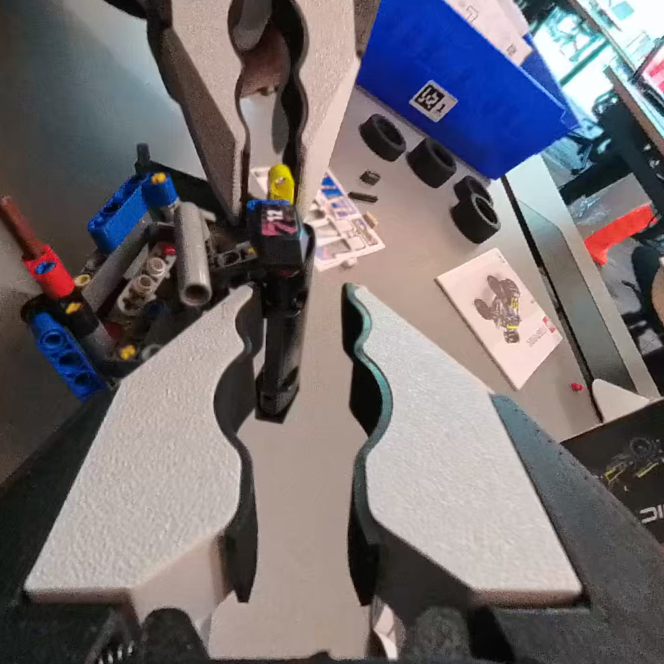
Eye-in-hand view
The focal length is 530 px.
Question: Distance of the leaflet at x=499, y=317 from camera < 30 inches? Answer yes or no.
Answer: Yes.

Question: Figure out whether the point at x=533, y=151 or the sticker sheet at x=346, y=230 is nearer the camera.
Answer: The sticker sheet at x=346, y=230.

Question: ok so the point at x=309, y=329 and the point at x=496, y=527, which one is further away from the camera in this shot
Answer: The point at x=309, y=329.

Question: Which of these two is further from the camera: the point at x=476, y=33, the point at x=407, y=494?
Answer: The point at x=476, y=33.

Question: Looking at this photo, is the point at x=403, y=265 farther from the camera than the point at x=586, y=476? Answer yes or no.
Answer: Yes.

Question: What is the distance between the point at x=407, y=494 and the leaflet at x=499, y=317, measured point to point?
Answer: 15.4 inches.

